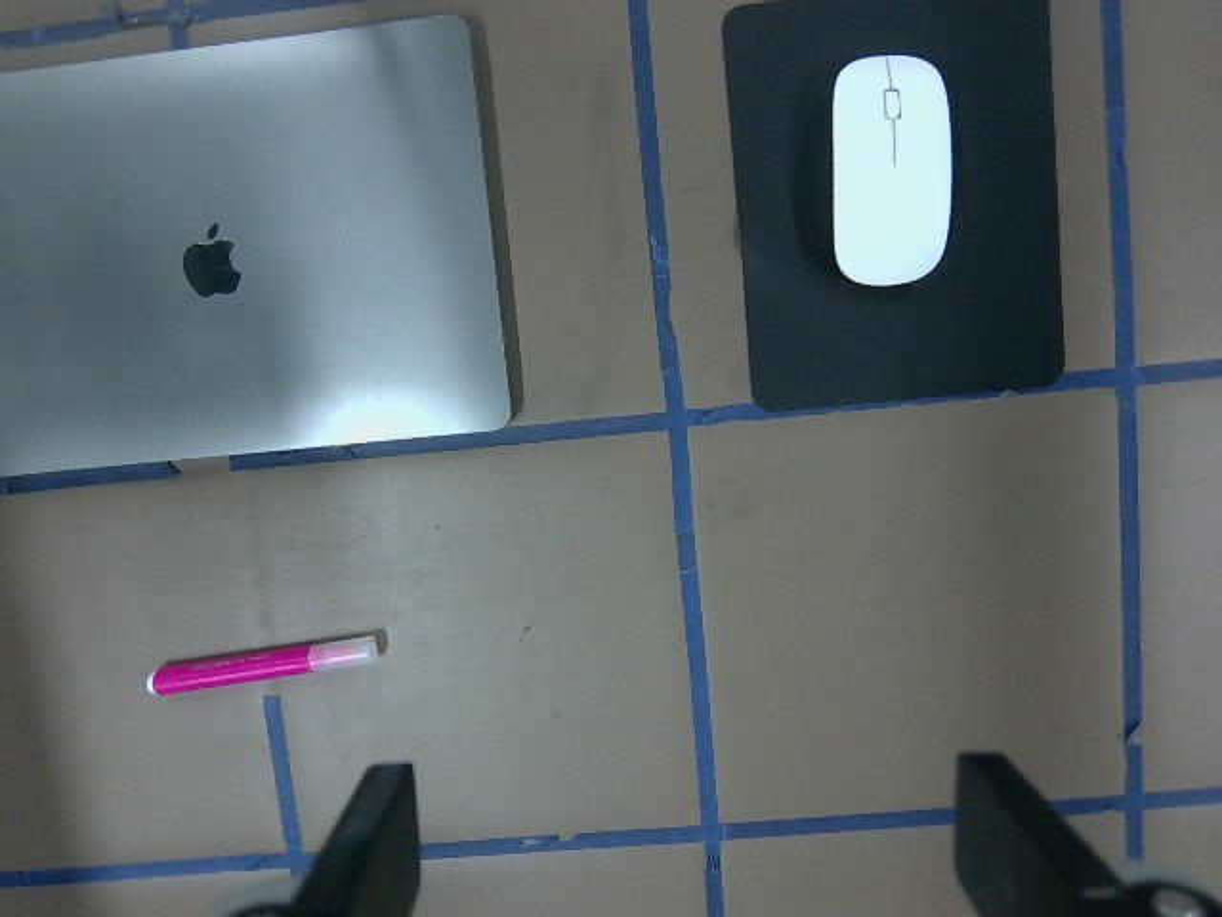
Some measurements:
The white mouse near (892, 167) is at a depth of 0.439 m.
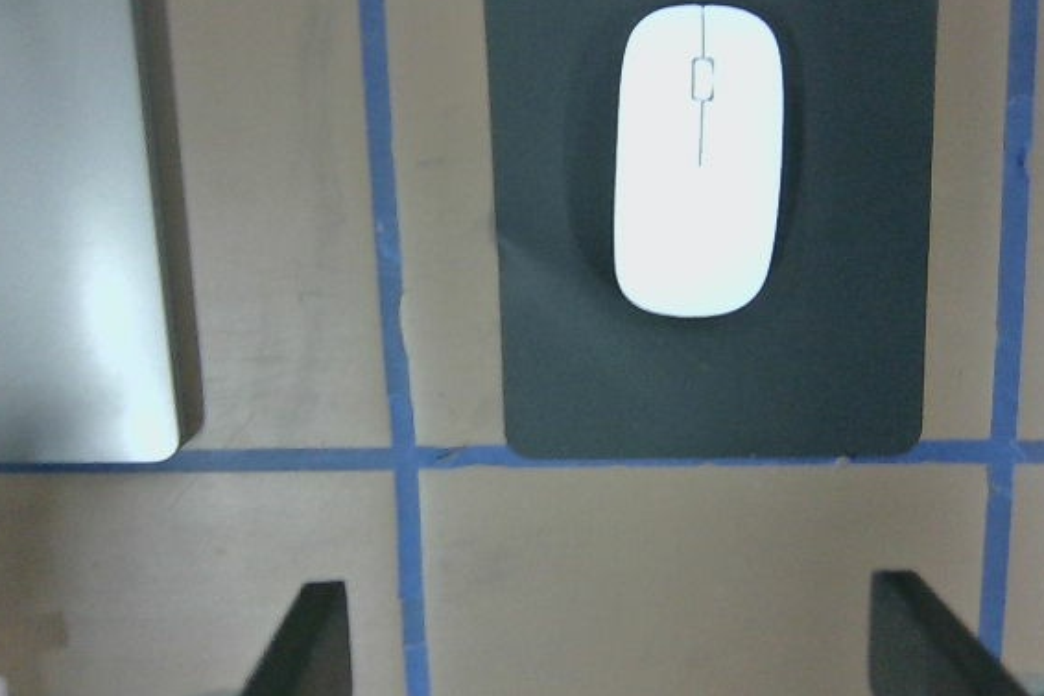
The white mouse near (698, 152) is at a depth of 0.302 m.
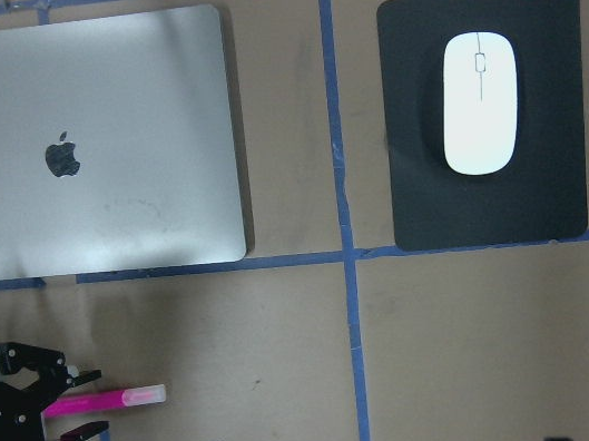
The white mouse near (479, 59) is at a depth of 0.411 m.
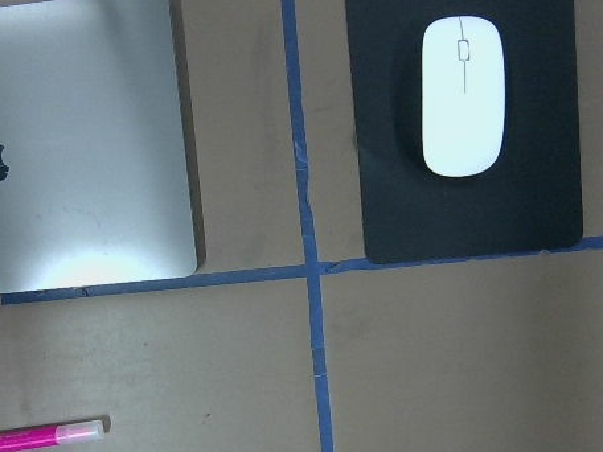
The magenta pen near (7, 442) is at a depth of 0.504 m.
